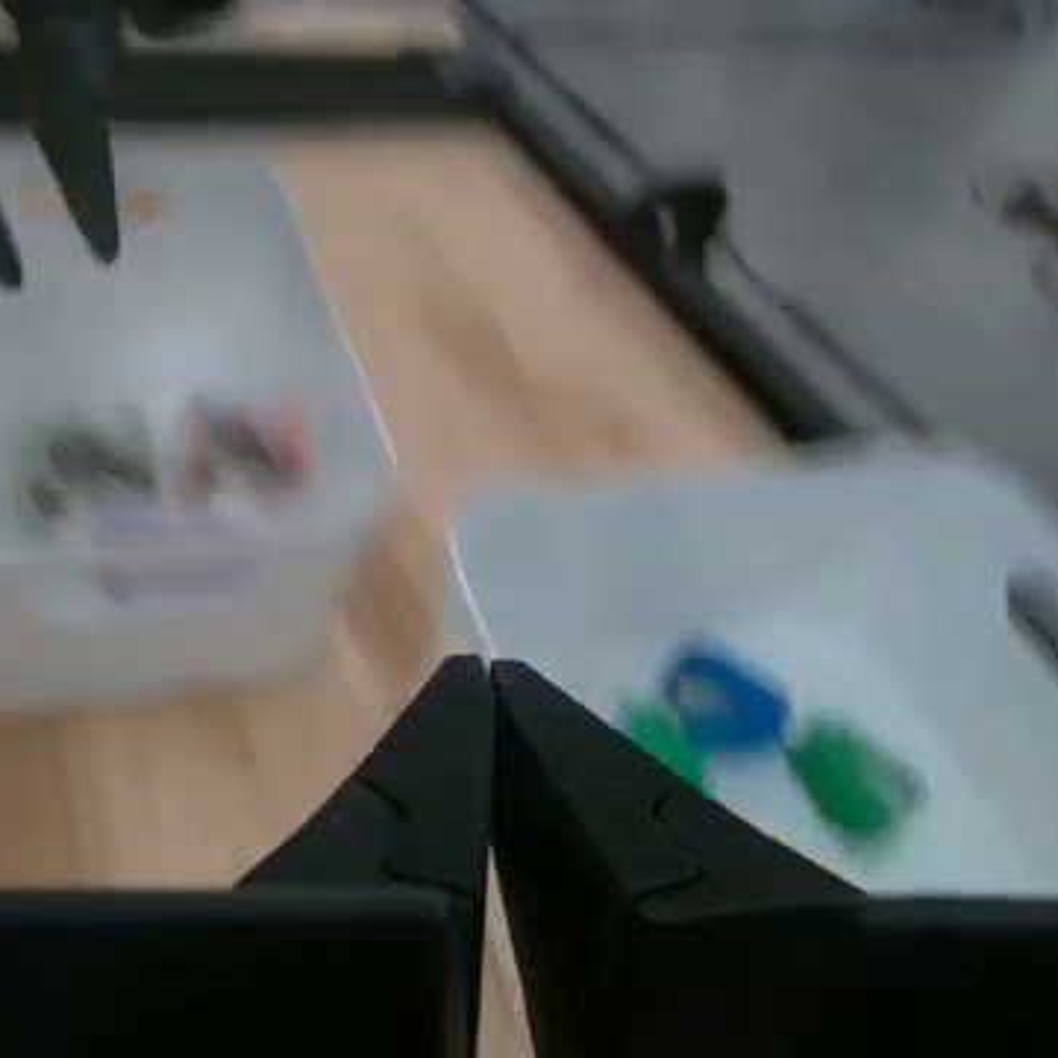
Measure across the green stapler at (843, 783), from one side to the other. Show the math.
True span ≈ 2.7 cm
Edges: (817, 810), (879, 748)
Span in the image = √((879 − 817)² + (810 − 748)²) = 88 px
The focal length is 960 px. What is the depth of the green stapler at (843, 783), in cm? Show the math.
Depth = focal length × true span / span in the image = 960 × 2.7 / 88 = 29.5 cm
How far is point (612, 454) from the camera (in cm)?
40.7
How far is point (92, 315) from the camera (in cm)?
38.7
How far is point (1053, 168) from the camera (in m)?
3.068
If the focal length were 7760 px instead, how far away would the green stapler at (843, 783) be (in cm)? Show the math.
Depth = focal length × true span / span in the image = 7760 × 2.7 / 88 = 238.1 cm
